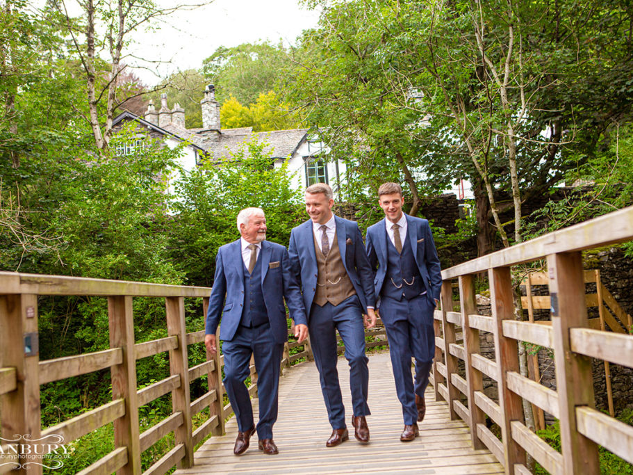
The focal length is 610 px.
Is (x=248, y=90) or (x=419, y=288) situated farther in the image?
(x=248, y=90)

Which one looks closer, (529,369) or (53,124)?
(529,369)

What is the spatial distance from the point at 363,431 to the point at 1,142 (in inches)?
429

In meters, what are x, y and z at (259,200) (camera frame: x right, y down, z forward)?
(-1.73, -1.12, 18.42)

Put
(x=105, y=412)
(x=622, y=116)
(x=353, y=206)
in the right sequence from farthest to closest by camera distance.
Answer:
(x=353, y=206), (x=622, y=116), (x=105, y=412)

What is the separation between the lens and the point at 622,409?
11841 mm

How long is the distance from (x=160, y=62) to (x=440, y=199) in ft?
32.4

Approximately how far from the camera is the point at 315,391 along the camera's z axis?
23.3 feet

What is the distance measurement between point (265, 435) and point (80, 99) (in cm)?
1802

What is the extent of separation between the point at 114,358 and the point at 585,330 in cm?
200

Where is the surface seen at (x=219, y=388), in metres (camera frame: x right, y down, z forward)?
(-0.77, 1.19, 4.81)

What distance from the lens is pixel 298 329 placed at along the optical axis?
13.4ft

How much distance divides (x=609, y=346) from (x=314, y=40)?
1263 centimetres

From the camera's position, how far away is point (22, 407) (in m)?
1.92

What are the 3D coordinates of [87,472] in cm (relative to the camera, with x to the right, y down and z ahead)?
(-90, 93, 241)

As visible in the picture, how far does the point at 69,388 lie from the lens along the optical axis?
13.7 m

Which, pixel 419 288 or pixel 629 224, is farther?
pixel 419 288

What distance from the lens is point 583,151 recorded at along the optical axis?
44.1 ft

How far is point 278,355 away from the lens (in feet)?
13.6

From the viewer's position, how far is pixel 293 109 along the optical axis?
13.9 m

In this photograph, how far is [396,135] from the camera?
1312 cm

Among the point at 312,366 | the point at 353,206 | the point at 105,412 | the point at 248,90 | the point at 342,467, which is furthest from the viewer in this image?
the point at 248,90

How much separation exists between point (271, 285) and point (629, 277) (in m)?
11.8
